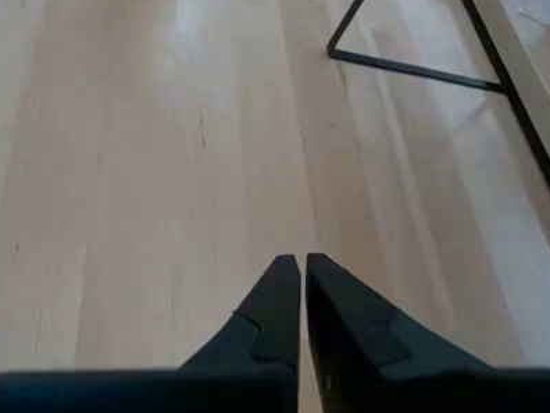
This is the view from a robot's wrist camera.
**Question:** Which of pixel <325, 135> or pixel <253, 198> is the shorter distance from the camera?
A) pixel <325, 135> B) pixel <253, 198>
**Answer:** B)

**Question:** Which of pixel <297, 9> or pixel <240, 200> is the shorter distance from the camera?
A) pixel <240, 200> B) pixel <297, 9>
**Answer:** A)

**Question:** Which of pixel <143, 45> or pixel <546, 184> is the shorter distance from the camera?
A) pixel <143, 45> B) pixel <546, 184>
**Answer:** A)

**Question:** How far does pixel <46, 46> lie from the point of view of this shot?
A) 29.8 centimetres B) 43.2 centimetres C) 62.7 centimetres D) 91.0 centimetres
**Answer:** A)

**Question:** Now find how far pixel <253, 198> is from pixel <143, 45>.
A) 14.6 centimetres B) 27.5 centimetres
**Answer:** A)

